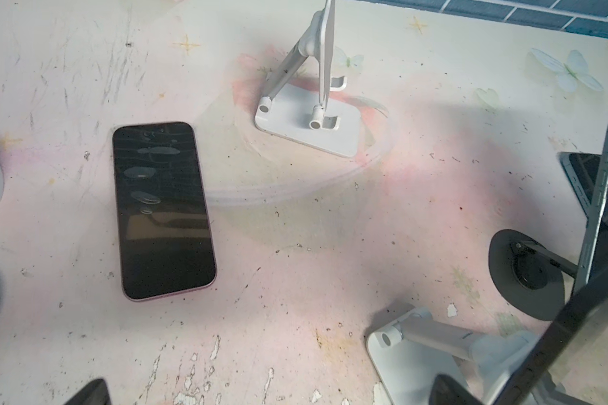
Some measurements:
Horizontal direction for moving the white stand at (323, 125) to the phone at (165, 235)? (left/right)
left
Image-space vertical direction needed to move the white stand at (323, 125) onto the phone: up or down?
down
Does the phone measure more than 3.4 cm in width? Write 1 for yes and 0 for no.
1
